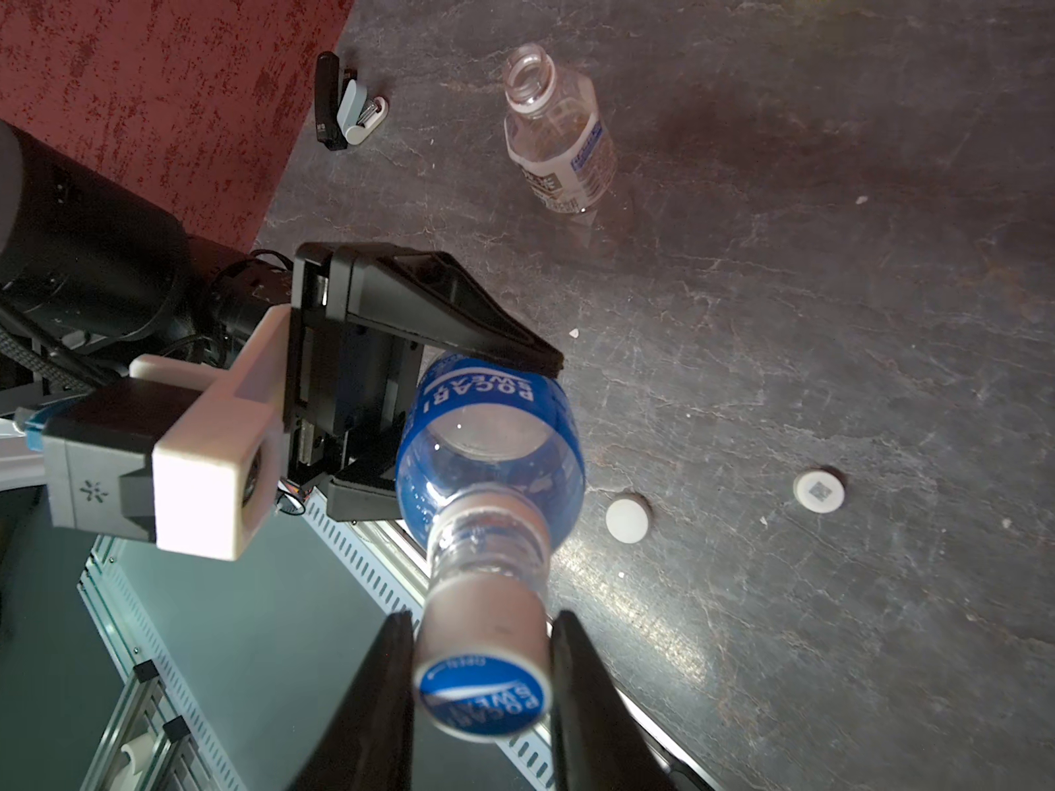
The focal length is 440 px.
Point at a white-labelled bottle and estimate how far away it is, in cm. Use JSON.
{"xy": [563, 136], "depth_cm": 27.5}
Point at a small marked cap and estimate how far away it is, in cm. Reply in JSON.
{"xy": [817, 491], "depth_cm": 33.9}
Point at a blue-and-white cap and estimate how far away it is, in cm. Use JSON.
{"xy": [481, 675], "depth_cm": 7.9}
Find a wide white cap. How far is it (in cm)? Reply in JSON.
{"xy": [628, 519], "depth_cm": 40.0}
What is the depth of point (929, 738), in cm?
30.9
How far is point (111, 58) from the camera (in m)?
0.50
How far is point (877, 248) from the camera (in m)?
0.34
